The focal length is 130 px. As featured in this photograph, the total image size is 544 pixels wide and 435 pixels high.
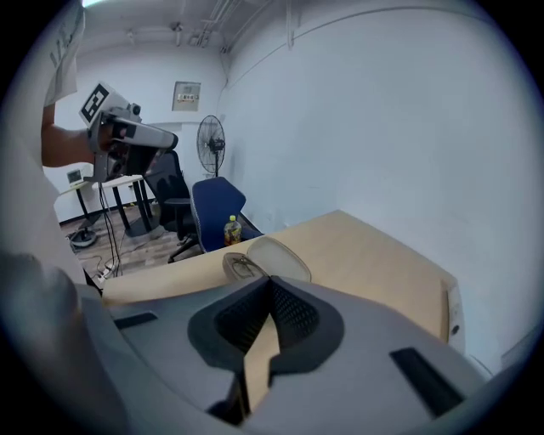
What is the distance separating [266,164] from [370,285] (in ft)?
4.126

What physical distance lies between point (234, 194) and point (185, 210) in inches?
14.88

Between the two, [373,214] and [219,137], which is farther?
[219,137]

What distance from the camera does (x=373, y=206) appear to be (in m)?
0.560

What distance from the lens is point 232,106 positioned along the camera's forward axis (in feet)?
5.724

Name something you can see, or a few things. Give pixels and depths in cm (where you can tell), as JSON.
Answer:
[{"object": "case", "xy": [275, 257], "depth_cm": 27.1}, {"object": "glasses", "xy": [240, 268]}, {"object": "floor fan", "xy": [210, 144], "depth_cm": 162.4}]

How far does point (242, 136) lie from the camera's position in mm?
1596

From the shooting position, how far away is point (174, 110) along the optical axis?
1.659 metres

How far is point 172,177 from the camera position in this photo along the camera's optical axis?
1.019 meters

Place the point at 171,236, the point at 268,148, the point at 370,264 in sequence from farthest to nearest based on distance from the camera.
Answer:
the point at 171,236 → the point at 268,148 → the point at 370,264

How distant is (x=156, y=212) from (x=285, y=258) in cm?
244.2

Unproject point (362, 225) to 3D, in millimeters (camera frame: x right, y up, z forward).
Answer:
(447, -56, 560)

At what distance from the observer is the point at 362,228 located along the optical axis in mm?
529

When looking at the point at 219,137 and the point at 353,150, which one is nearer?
the point at 353,150

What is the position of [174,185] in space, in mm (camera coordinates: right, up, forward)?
(-932, 274, 1033)

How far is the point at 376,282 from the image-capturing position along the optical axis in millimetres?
266

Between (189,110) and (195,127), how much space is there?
35.3 cm

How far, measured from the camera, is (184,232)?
0.881 meters
